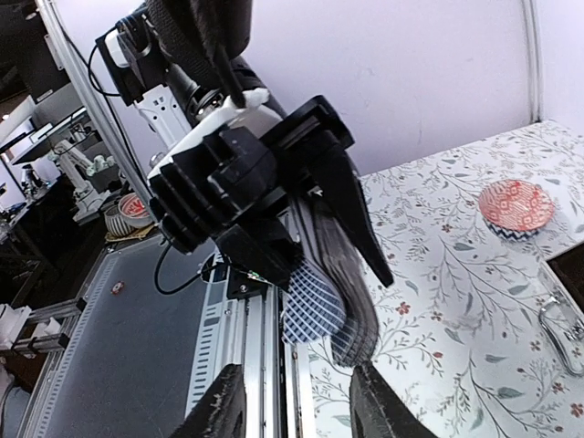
(1) farther from camera: the spot at [259, 119] than the spot at [281, 401]?
Solution: No.
(2) What's the depth of the spot at [68, 250] in this frame in inches?
Solution: 121.7 inches.
(3) Compared with the spot at [482, 315], is the spot at [483, 94] closer to the camera?
Solution: No.
(4) Could you estimate how far the spot at [43, 134] is from the camera in inches?
Solution: 26.9 inches.
